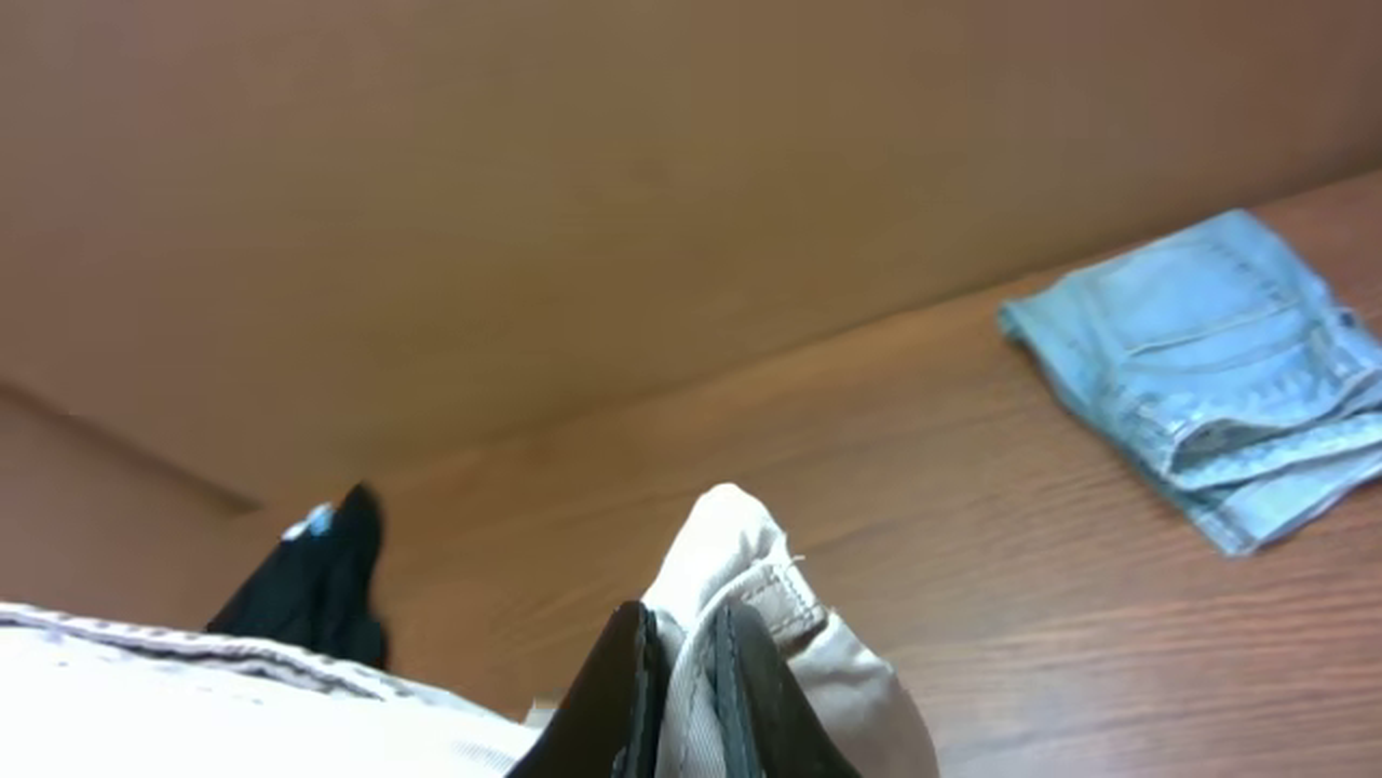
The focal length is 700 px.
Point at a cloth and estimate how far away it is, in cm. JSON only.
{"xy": [1206, 355], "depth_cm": 55.9}
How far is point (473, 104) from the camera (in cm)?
58.5
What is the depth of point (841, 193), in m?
0.672
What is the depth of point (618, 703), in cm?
6.6
